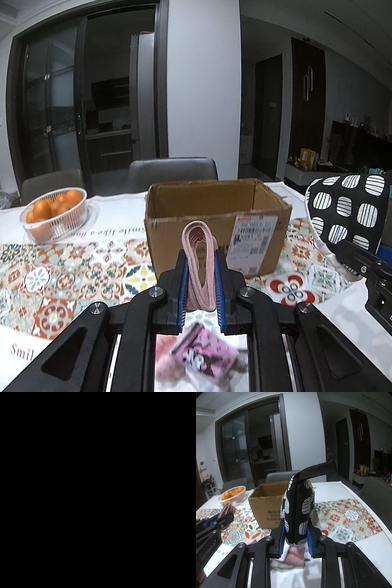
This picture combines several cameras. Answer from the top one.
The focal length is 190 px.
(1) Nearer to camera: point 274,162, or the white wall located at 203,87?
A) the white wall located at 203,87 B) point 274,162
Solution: A)
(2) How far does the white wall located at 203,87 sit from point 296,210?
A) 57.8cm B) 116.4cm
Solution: B)
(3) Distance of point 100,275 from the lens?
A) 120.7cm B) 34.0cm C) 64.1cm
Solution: B)
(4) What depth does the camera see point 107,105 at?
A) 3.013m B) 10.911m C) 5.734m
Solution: A)
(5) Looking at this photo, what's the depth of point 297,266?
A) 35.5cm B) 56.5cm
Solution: A)
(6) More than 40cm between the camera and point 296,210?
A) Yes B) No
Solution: A)
